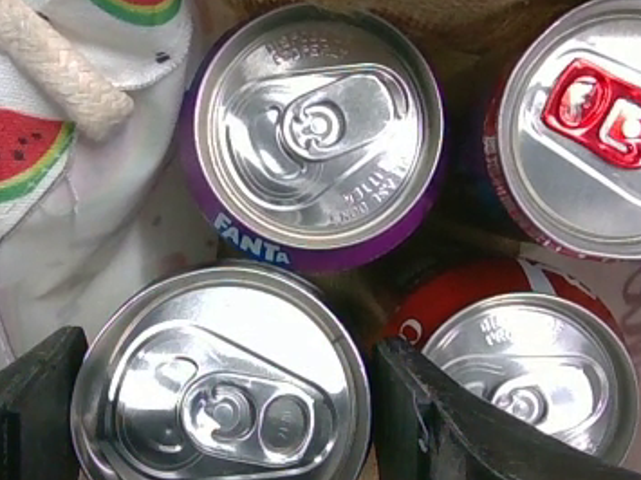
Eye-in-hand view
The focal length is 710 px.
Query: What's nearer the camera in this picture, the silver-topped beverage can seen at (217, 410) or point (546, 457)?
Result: point (546, 457)
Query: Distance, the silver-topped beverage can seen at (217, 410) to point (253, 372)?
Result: approx. 0.4 inches
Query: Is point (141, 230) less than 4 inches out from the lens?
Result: nope
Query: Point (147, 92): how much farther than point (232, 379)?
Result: approx. 1.0 inches
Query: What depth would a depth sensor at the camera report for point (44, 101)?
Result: approx. 5.7 inches
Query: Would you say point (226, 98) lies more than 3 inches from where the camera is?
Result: yep
